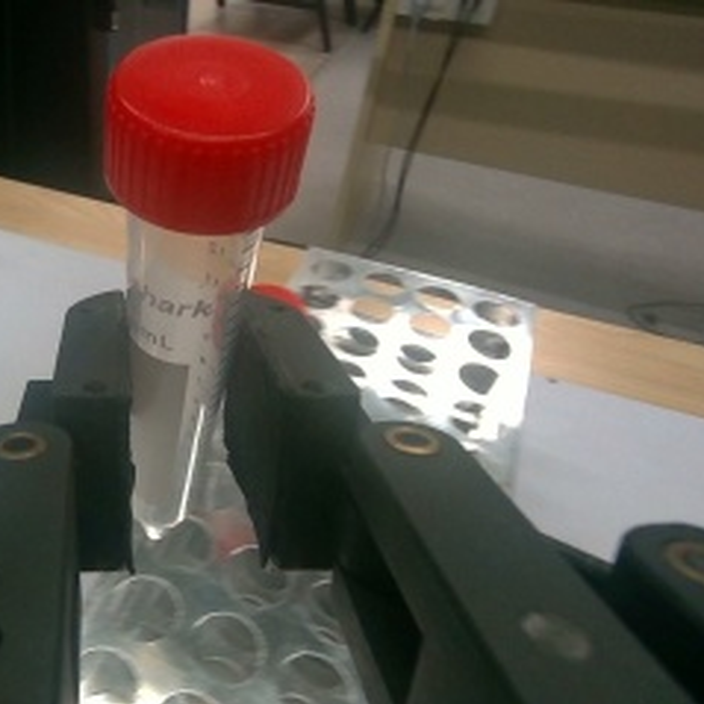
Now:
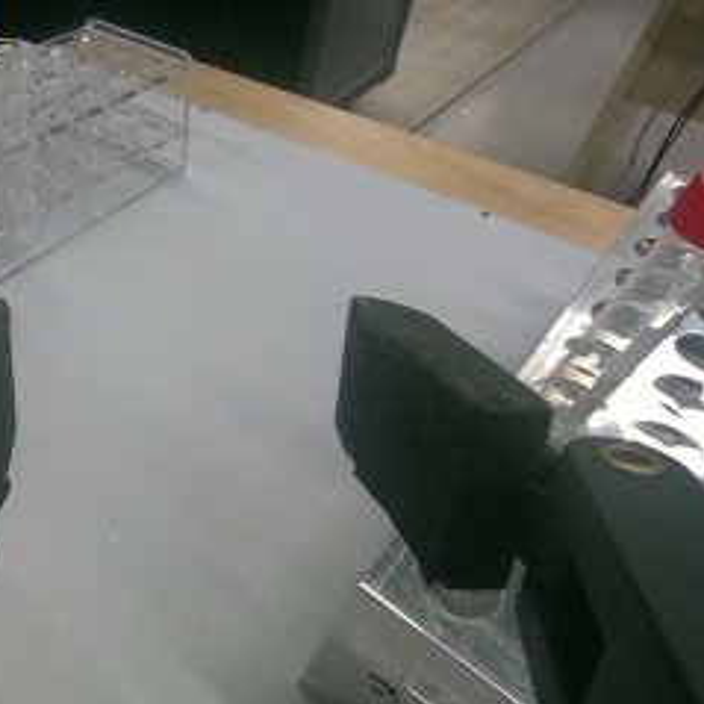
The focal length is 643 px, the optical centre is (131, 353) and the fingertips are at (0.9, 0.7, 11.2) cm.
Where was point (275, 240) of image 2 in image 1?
[20, 342]
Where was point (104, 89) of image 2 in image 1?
out of view
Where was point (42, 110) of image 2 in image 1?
out of view
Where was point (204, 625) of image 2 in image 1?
out of view
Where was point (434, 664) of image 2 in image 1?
out of view
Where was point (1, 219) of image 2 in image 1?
out of view
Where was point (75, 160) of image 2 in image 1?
out of view
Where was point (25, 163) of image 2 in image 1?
out of view
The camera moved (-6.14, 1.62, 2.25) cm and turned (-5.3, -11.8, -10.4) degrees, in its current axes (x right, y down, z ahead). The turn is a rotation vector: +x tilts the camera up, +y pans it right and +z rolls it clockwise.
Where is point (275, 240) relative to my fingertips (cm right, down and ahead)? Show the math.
Same point in image 1: (20, 342)
Lens distortion: small
Without the rotation = (20, 342) rotated by (5.3, 11.8, 10.4) degrees = (162, 275)
Shift in x = 162 - 275 = -113 px
Pixels from centre = 162 - 131 = 31 px
Depth = (focal length * move right - pixels from centre * move ahead) / shift = (643 * (-6.14) - 31 * 2.25) / (-113) = (-3948.02 - 69.75) / (-113) = -4017.77 / (-113) = 35.6 cm
Right of the camera = (x - centre x) * depth / focal length = (275 - 131) * 35.6 / 643 = 8.0 cm
Down from the camera = (y - centre y) * depth / focal length = (240 - 353) * 35.6 / 643 = -6.3 cm
Offset = (right, down, depth) - fingertips = (8.0, -6.3, 35.6) - (0.9, 0.7, 11.2) = (7.1, -7.0, 24.4) cm
Between the fingers? no
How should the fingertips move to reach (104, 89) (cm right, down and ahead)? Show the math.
Same point in image 1: out of view, so can't triangulate
Depth by eye ~ 32.4 cm
Right of the camera = (x - centre x) * depth / focal length = (104 - 131) * 32.4 / 643 = -1.4 cm
Down from the camera = (y - centre y) * depth / focal length = (89 - 353) * 32.4 / 643 = -13.3 cm
Offset = (right, down, depth) - fingertips = (-1.4, -13.3, 32.4) - (0.9, 0.7, 11.2) = (-2.3, -14.0, 21.2) cm
Between the fingers? no
